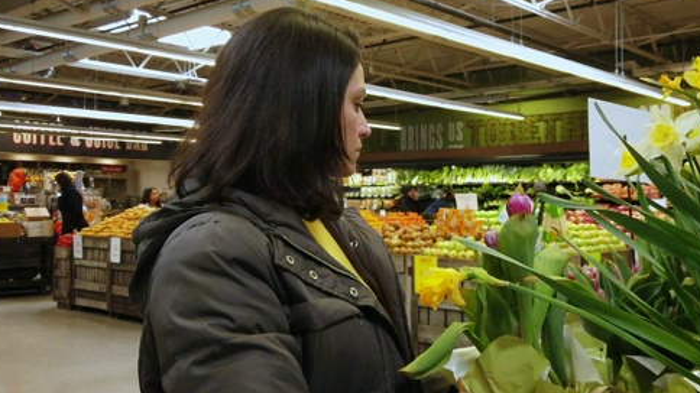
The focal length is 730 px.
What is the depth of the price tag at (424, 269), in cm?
459.4
